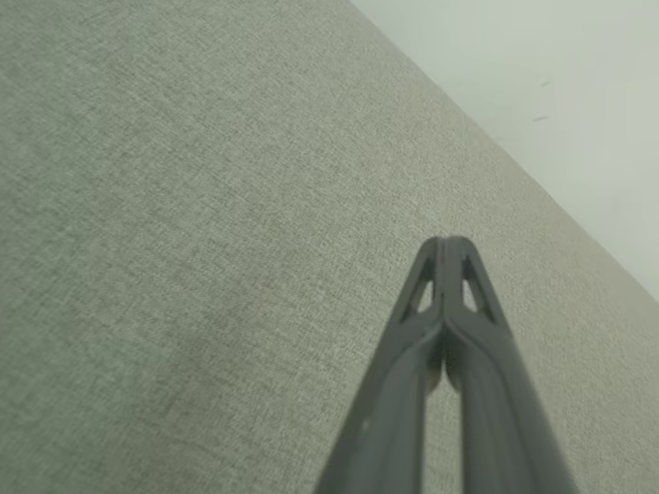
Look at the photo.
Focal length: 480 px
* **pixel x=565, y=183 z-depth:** 588 mm
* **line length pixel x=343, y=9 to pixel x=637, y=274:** 596 mm
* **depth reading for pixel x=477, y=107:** 552 mm
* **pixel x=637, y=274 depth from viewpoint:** 652 mm
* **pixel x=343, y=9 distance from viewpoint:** 339 mm
